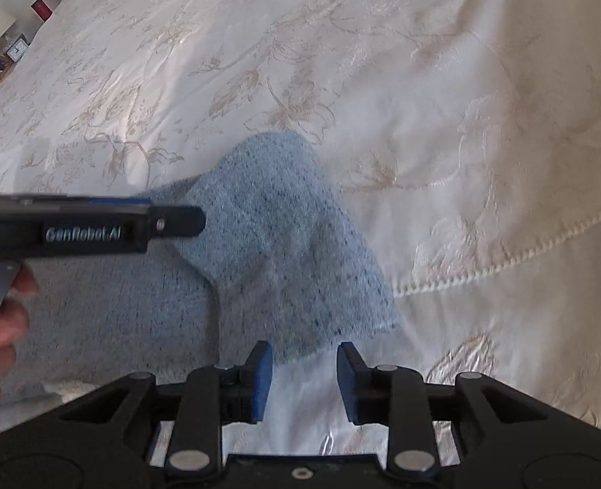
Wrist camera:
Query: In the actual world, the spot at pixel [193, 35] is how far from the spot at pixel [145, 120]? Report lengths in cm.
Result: 16.1
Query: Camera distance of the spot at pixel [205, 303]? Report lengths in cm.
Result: 25.7
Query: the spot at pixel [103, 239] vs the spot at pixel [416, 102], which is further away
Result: spot at pixel [416, 102]
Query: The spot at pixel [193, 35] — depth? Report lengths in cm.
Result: 45.3
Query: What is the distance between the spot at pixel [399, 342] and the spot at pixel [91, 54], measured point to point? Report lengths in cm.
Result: 78.5
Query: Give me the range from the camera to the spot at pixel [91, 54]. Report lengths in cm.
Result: 63.2
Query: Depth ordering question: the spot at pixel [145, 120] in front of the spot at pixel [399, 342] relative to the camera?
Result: No
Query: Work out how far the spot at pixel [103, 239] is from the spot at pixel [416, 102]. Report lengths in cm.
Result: 23.5
